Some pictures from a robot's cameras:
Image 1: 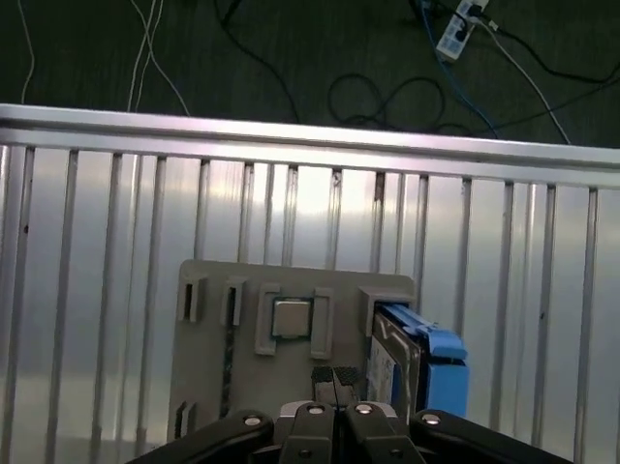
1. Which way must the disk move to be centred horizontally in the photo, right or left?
Left.
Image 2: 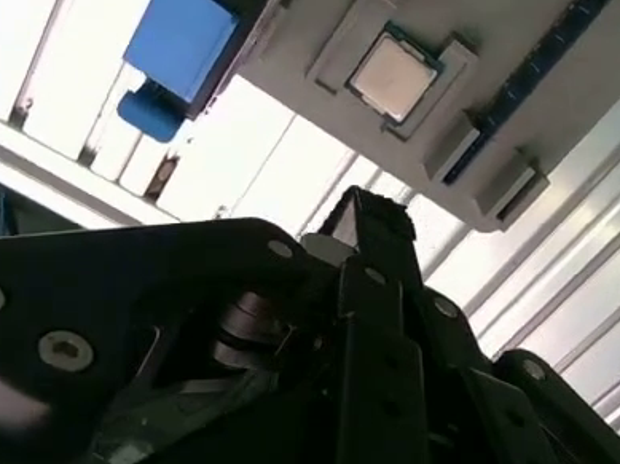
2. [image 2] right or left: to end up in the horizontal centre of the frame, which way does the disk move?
Right.
